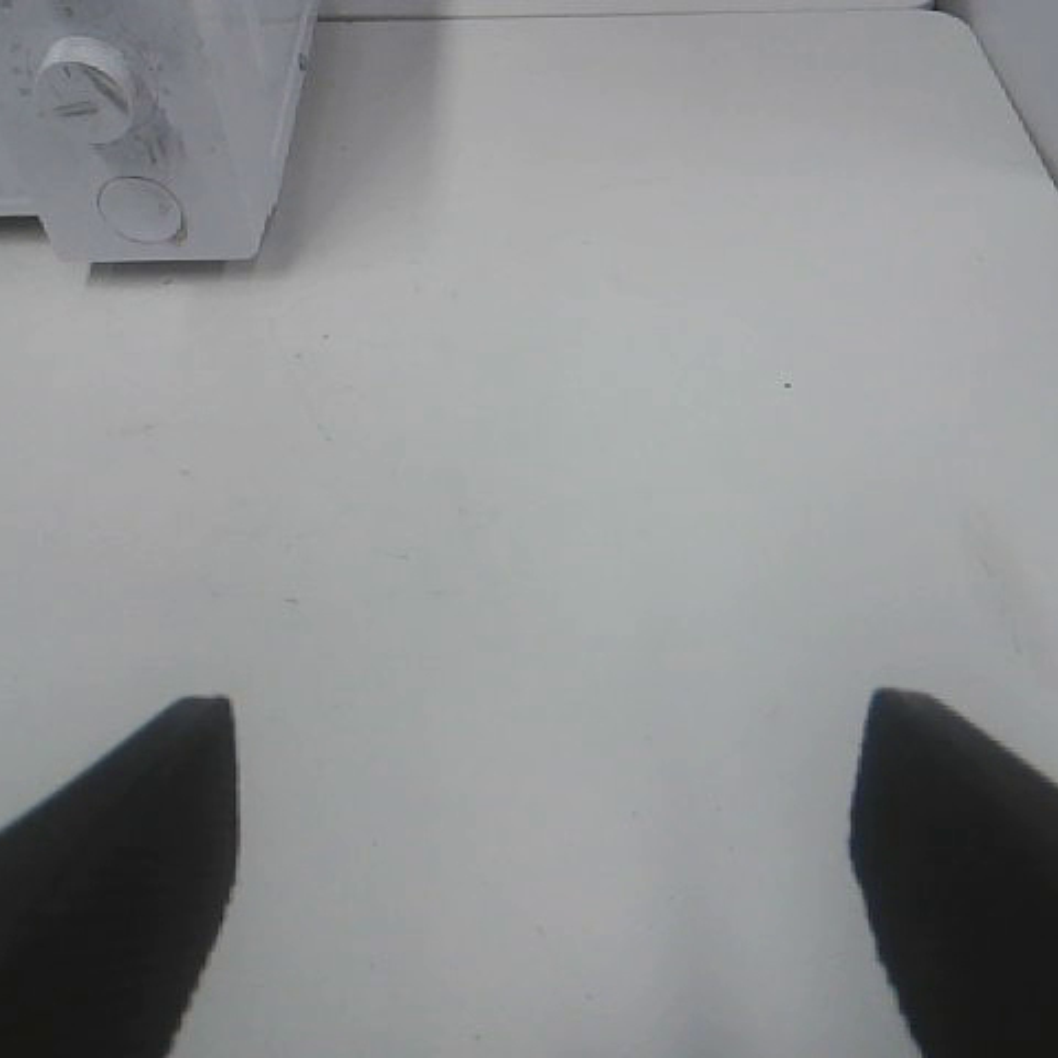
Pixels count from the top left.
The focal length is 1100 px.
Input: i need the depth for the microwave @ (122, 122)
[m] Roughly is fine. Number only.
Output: 0.44
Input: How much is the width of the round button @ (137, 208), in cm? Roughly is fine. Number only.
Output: 4
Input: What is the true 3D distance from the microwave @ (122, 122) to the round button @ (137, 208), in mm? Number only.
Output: 57
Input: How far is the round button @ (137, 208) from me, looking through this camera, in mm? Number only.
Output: 489
